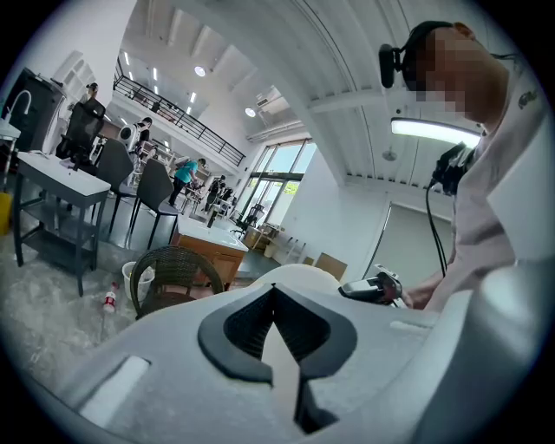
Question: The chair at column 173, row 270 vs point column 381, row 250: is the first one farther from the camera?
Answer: no

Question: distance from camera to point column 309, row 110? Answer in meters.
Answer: 1.495 meters

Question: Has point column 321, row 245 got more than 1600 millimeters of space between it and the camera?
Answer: yes

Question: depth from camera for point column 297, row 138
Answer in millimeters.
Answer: 5068 millimeters

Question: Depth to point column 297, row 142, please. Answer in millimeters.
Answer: 5062 millimeters

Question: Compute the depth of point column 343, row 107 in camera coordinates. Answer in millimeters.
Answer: 1208 millimeters

